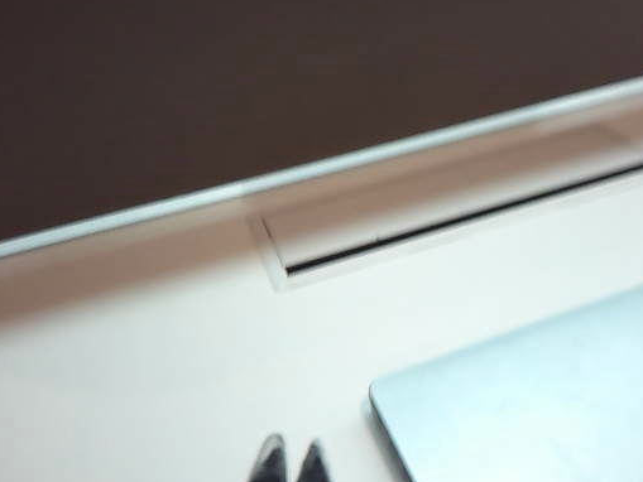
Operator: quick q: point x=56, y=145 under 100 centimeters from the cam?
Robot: Yes.
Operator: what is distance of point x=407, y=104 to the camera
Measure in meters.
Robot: 0.563
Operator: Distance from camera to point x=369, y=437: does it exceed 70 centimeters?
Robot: No.
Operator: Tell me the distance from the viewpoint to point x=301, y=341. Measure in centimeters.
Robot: 41.1
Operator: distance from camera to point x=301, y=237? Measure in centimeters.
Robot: 51.1
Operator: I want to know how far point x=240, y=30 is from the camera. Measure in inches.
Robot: 18.5
